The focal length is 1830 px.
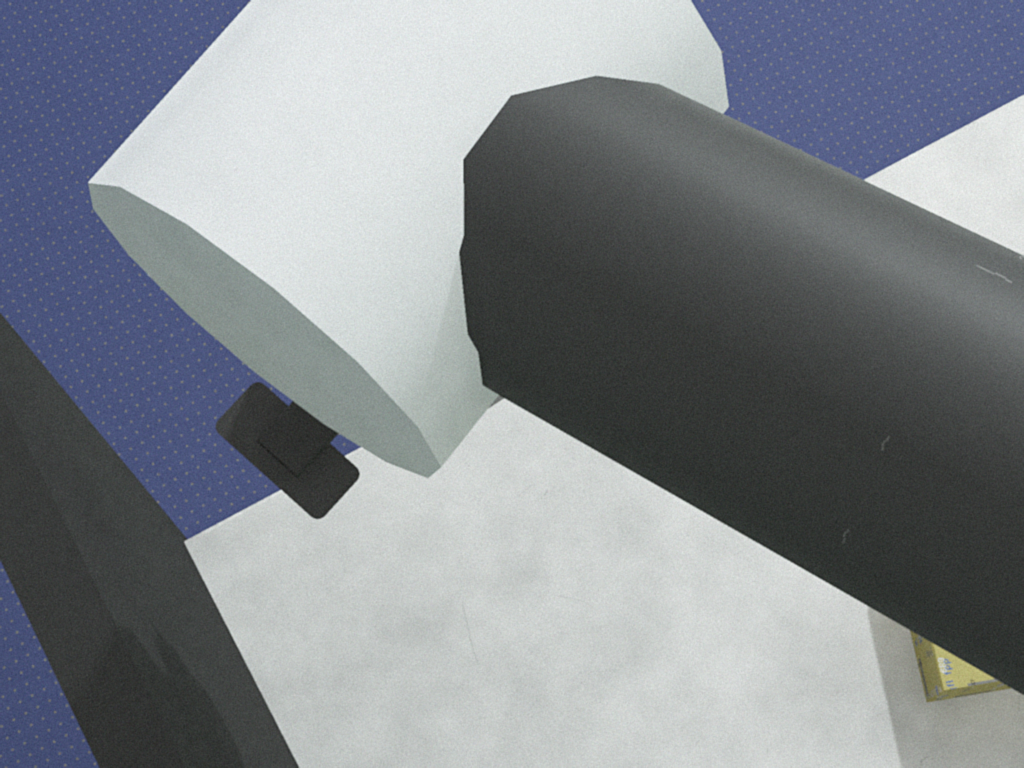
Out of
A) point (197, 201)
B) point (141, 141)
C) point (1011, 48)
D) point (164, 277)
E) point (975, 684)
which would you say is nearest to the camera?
point (197, 201)

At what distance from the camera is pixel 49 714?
151.2cm

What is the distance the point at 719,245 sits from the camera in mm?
352

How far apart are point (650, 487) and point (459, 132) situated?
57.6 centimetres

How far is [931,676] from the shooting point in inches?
34.57

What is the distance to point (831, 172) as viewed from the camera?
37.1 centimetres

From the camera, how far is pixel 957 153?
985 millimetres

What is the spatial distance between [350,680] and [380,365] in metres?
0.56

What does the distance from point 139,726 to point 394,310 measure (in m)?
0.17

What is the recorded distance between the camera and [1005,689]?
898 mm

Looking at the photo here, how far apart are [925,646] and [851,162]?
0.84 meters

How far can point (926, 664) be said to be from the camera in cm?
88.4

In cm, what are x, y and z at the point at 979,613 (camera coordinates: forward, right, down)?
(33.3, 8.5, 4.2)

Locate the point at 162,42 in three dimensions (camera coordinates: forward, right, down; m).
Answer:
(1.697, -0.325, -0.317)

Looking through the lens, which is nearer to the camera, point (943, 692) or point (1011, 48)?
point (943, 692)

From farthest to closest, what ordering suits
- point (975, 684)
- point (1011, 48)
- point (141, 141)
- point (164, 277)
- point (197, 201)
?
point (1011, 48) > point (975, 684) > point (164, 277) > point (141, 141) > point (197, 201)

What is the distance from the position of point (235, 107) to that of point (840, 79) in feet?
4.49

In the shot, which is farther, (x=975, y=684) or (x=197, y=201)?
(x=975, y=684)

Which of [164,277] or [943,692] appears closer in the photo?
[164,277]

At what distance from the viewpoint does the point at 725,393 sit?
347 mm

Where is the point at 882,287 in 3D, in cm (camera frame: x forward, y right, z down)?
(34.1, 6.9, -1.8)

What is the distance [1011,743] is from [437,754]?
28.0 cm

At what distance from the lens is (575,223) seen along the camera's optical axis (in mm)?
361
